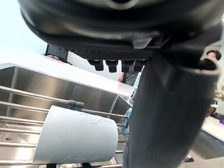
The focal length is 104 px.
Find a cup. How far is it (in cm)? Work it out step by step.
Pixel: (75, 136)
Edge pixels: (40, 133), (115, 150)
Apparent size = √((115 − 40)² + (150 − 133)²) = 77 px
Real size ≈ 10.2 cm
Distance from the camera = focal length × real size / apparent size = 104 × 10.2 / 77 = 13.8 cm
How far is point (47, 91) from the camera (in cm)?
34.9
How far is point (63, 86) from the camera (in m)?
0.371
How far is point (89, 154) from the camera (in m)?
0.142
